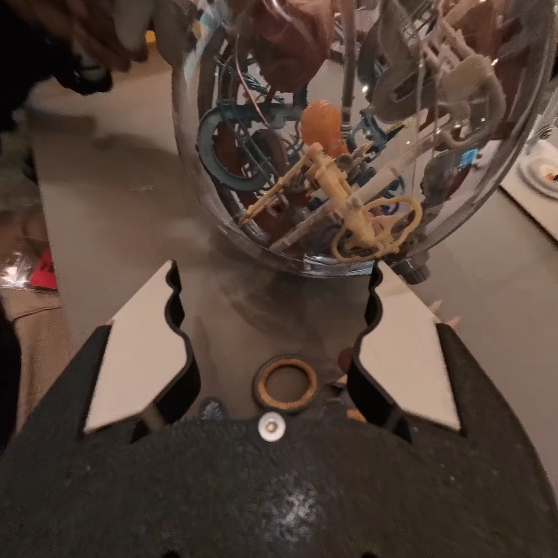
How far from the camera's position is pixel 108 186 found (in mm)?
243

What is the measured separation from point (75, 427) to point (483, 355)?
0.294 metres

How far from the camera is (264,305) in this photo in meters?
0.213

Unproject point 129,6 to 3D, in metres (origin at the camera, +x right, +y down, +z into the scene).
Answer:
(-0.101, -0.185, 0.159)

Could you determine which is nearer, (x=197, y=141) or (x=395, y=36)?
(x=395, y=36)

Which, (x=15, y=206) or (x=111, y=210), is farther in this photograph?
(x=15, y=206)

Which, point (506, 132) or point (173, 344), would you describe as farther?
point (506, 132)

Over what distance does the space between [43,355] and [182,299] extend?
0.575 ft

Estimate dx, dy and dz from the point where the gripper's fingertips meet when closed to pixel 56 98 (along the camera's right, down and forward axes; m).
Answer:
(-0.270, -0.204, 0.131)

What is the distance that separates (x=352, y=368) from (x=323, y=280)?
0.161 metres

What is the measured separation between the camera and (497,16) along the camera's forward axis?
0.080m

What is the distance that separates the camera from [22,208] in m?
0.322

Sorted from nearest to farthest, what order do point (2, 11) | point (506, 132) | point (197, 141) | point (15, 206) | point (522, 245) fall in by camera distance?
point (506, 132) < point (197, 141) < point (2, 11) < point (522, 245) < point (15, 206)

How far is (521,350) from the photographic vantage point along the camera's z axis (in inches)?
8.94

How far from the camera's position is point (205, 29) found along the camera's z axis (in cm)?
10.4

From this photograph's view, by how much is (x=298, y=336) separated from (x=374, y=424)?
5.33 inches

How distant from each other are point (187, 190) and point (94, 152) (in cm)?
11.3

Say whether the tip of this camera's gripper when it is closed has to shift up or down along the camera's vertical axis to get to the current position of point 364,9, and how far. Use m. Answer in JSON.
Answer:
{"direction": "up", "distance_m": 0.081}

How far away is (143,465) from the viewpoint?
46mm

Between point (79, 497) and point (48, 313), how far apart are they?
309 millimetres

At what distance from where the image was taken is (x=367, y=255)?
4.73 inches

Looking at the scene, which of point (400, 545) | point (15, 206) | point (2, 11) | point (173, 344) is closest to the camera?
point (400, 545)

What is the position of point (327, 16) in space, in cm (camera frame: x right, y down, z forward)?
(1.8, -9.6, 8.6)

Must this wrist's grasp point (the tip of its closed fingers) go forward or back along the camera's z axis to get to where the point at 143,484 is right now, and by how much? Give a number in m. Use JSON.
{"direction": "back", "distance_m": 0.109}

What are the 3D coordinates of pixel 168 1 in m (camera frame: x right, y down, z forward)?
(-0.078, -0.198, 0.167)

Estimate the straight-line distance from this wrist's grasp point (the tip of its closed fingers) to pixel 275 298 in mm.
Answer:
72

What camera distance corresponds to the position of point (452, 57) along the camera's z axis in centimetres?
8.5
